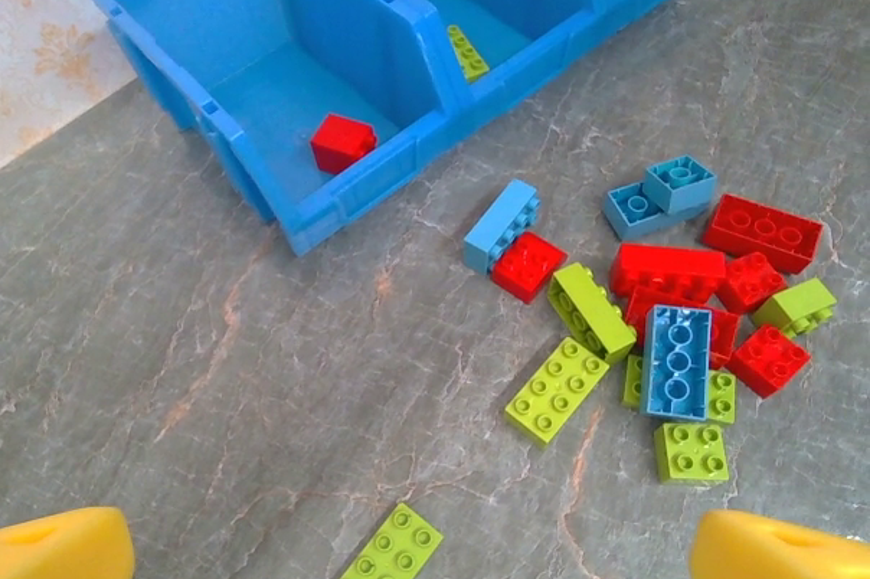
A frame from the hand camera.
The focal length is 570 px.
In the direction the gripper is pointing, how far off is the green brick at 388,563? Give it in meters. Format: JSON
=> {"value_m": 0.158}
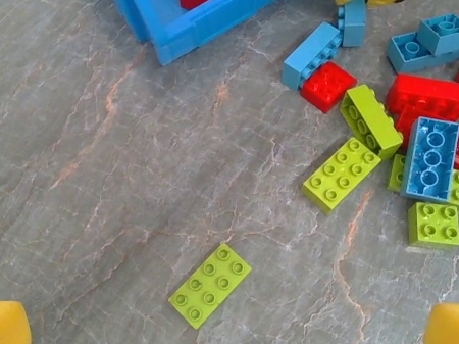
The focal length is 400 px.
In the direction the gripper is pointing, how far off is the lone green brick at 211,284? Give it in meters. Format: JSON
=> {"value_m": 0.177}
